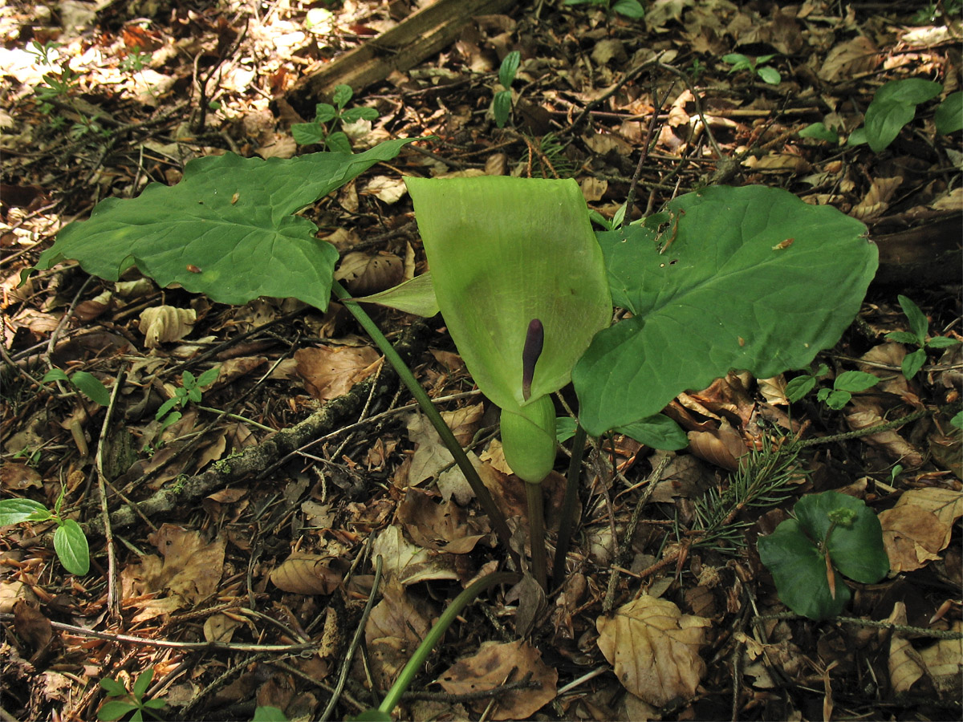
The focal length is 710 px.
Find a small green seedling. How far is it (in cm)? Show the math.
Position in the image: (824, 553)
Edge pixels: (780, 598), (868, 509)
Size in pixels = sqrt((868 - 780)^2 + (598 - 509)^2) = 125 px
True size ≈ 4.8 cm
Distance from the camera = focal length * true size / size in pixels = 710 * 4.8 / 125 = 27.3 cm
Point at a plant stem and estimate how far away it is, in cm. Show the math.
Position in the image: (432, 415)
Edge pixels: (335, 281), (518, 562)
Size in pixels = sqrt((518 - 335)^2 + (562 - 281)^2) = 335 px
True size ≈ 13.3 cm
Distance from the camera = focal length * true size / size in pixels = 710 * 13.3 / 335 = 28.2 cm
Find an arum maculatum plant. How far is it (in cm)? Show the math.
Position in the image: (519, 289)
Edge pixels: (62, 231), (843, 329)
Size in pixels = sqrt((843 - 62)^2 + (329 - 231)^2) = 787 px
True size ≈ 26.8 cm
Distance from the camera = focal length * true size / size in pixels = 710 * 26.8 / 787 = 24.2 cm
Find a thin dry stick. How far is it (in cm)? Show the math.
Position in the image: (105, 507)
Edge pixels: (112, 619), (119, 375)
Size in pixels = sqrt((119 - 112)^2 + (619 - 375)^2) = 244 px
True size ≈ 11.2 cm
Distance from the camera = focal length * true size / size in pixels = 710 * 11.2 / 244 = 32.6 cm
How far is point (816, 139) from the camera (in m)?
0.464
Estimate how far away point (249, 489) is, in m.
0.357
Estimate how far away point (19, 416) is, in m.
0.399
